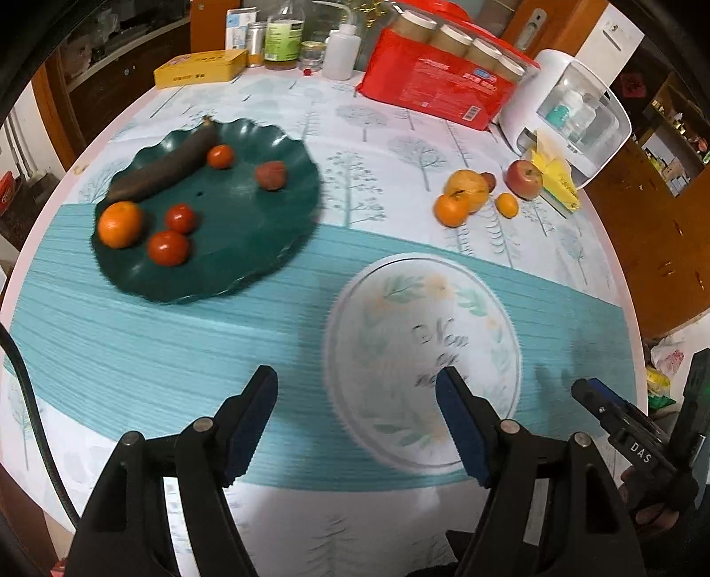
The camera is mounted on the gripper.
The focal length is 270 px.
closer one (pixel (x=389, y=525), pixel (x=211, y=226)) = pixel (x=389, y=525)
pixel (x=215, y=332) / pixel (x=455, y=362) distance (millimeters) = 203
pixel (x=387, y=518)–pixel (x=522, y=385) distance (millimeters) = 185
